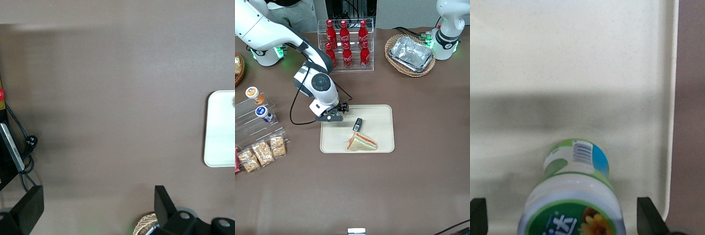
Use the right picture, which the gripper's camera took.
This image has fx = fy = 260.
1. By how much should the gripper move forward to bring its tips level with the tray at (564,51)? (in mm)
It's 44 mm.
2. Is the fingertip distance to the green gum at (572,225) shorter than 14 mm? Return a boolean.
false
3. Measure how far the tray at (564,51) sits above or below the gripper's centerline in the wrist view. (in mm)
The tray at (564,51) is 92 mm up.
